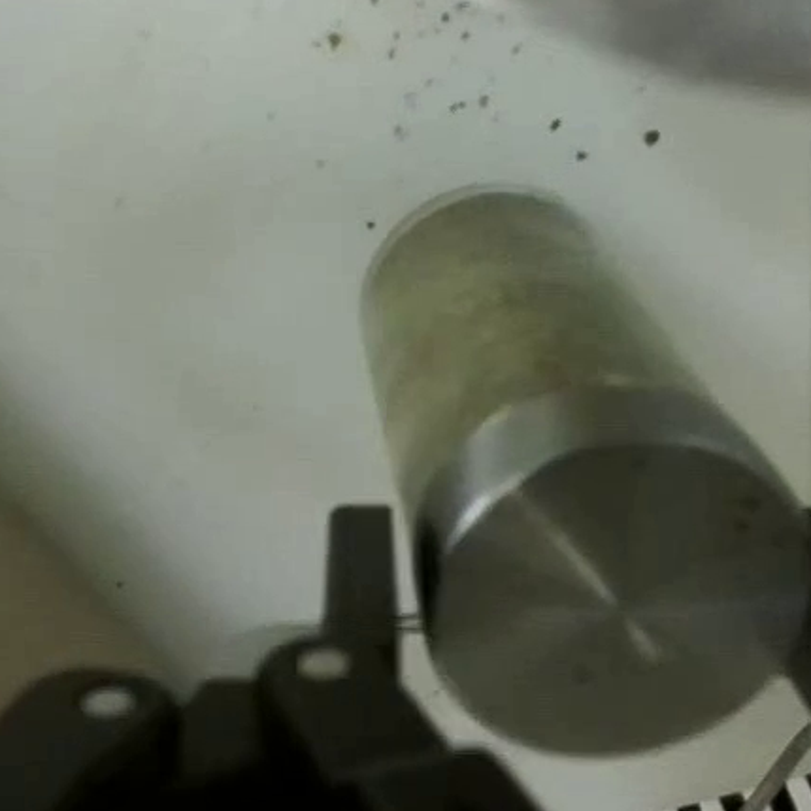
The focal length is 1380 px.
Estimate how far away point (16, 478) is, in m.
0.253
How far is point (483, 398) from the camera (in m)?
0.167
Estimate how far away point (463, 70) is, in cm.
22.9
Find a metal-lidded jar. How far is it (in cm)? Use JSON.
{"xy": [606, 517], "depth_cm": 15.2}
